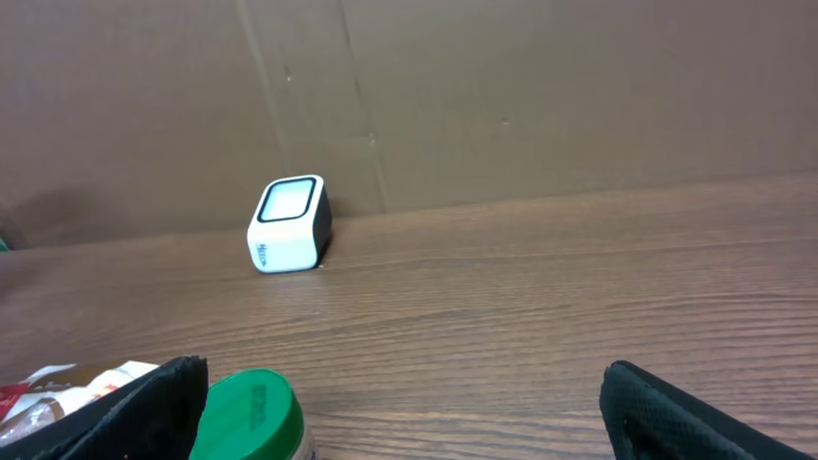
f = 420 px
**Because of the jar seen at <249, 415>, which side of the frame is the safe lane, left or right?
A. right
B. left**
A

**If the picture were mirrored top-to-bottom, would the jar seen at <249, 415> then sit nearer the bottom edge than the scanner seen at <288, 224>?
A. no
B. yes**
A

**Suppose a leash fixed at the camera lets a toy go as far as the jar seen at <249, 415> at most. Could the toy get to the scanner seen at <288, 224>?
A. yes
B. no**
B

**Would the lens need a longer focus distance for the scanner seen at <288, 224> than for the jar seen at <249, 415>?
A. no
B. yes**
B

